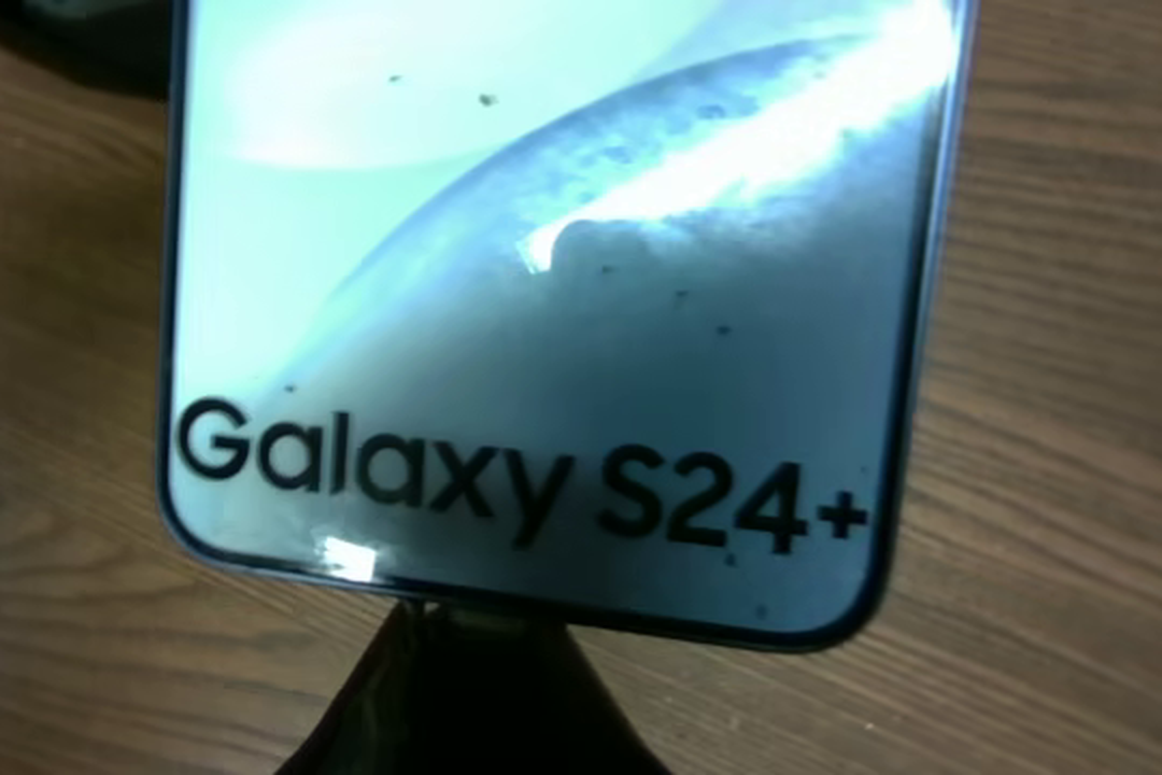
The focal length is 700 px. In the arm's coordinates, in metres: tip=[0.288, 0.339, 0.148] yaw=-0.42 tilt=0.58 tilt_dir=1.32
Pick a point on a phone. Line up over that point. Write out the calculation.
Phone: pixel (543, 280)
Where the gripper would land: (491, 641)
Offset right in the picture ≈ 0.009 m
Offset up in the picture ≈ 0.039 m
Picture right, in the arm's axes = (cos(yaw), sin(yaw)) = (cos(-0.42), sin(-0.42)) = (0.913, -0.408)
Picture up, in the arm's axes = (-sin(yaw), cos(yaw)) = (0.408, 0.913)
Move = offset right × picture right + offset up × picture up = 0.009 × (0.913, -0.408) + 0.039 × (0.408, 0.913) = (0.024, 0.032) m
New position = tip + move = (0.288, 0.339) + (0.024, 0.032) = (0.312, 0.371) m
Distance to move = √(0.024² + 0.032²) = 0.040 m
Lined up to begin with (within 0.02 m)? 0.040 ≥ 0.02, so no
